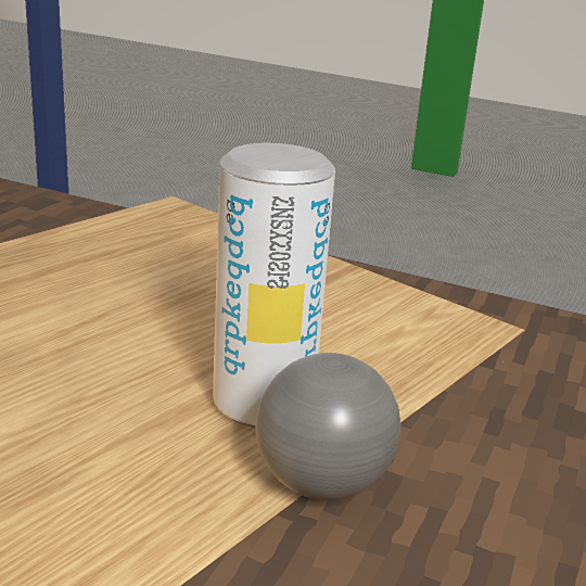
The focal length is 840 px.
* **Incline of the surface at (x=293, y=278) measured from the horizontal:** 90°
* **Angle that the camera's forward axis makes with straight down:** 65°
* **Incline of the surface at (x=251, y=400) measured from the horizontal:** 90°
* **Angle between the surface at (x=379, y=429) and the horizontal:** 64°
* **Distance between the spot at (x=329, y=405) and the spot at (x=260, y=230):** 9 cm
